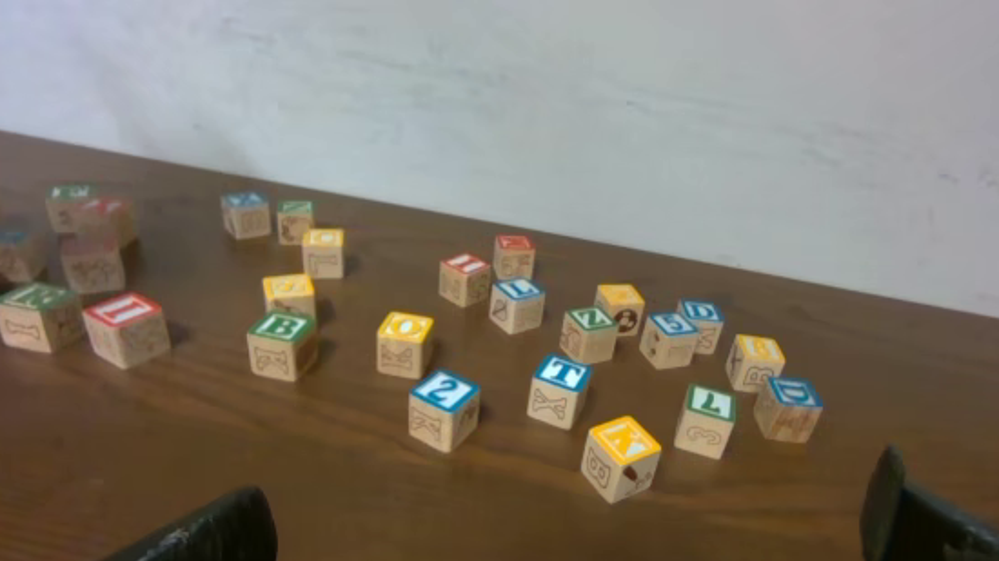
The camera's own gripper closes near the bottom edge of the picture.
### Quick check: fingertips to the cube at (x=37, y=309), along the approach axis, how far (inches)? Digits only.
9.4

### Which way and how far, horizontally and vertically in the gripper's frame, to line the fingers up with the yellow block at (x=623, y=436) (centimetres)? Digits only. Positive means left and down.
(-3.1, 11.4)

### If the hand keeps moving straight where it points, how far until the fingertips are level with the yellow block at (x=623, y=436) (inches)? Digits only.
7.5

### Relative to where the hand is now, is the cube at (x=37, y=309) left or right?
left

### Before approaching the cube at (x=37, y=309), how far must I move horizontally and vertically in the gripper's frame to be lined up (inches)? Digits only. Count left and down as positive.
(12.1, 2.4)

